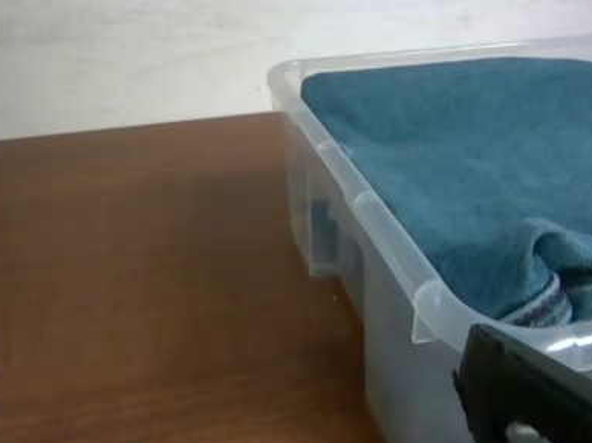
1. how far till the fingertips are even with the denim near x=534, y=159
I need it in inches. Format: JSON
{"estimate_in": 6.9}
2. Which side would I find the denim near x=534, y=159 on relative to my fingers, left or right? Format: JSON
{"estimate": "right"}
